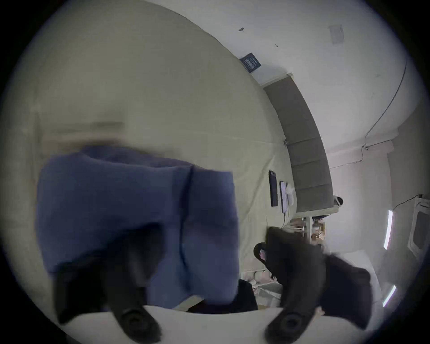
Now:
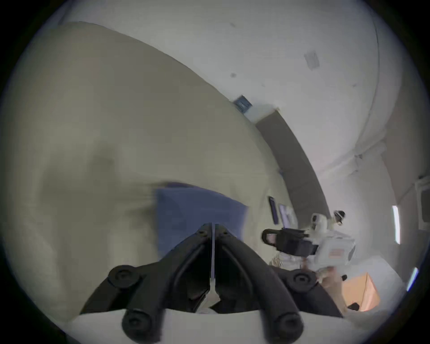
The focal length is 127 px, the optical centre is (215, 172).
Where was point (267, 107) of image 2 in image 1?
[279, 71]
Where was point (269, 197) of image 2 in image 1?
[270, 172]
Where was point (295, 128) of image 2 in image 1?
[307, 101]
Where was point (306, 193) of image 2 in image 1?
[312, 173]
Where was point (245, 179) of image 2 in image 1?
[242, 144]
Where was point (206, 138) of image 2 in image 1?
[186, 81]
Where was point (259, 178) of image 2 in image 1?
[260, 145]
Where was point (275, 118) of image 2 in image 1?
[286, 83]
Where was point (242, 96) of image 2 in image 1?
[251, 54]
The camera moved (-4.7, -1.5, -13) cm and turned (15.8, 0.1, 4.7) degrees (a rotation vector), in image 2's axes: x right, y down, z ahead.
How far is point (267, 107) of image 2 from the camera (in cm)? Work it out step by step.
Same point in image 1: (279, 71)
Lens distortion: too large to triangulate
Depth by eye ~ 120.4 cm
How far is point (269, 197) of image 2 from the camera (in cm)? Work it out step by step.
Same point in image 1: (270, 172)
Lens distortion: too large to triangulate
Depth by eye ~ 62.2 cm
